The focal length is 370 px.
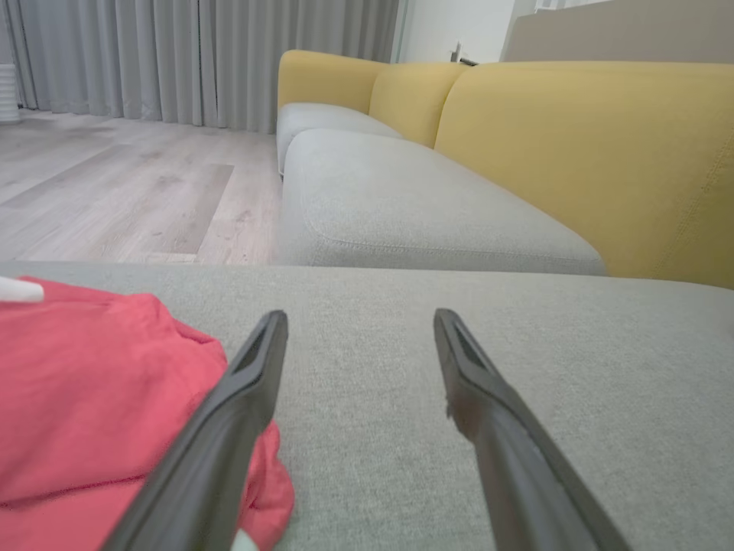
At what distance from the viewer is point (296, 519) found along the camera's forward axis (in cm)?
14.3

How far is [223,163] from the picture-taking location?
2130mm

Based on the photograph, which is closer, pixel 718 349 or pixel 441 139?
pixel 718 349

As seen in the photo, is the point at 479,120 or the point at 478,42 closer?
the point at 479,120

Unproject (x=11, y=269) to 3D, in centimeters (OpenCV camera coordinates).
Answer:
(-28.2, -0.5, 28.1)

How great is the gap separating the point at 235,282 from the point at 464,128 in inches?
48.65

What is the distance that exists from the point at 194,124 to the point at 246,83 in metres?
0.552

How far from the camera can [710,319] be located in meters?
0.386

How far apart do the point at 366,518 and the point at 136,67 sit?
3.671 meters

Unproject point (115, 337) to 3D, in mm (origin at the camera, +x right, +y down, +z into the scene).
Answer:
(-111, 27, 160)

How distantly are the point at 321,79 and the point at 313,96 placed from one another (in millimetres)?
116

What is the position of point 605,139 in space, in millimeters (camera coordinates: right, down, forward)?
(483, -275, 767)

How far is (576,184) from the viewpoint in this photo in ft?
2.715

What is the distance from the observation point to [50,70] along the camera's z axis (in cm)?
271.8

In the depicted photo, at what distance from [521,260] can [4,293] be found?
0.626 meters

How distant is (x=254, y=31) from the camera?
2947 millimetres

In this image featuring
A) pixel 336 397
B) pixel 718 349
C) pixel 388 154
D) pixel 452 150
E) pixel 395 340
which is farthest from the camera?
pixel 452 150

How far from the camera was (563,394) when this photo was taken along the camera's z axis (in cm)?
23.1

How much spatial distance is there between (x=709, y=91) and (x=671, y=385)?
61.4cm

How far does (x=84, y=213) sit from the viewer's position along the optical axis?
1.258 metres

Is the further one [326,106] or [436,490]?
[326,106]

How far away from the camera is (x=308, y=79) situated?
2.476 metres

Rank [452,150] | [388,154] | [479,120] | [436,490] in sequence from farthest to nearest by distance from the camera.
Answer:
1. [452,150]
2. [479,120]
3. [388,154]
4. [436,490]
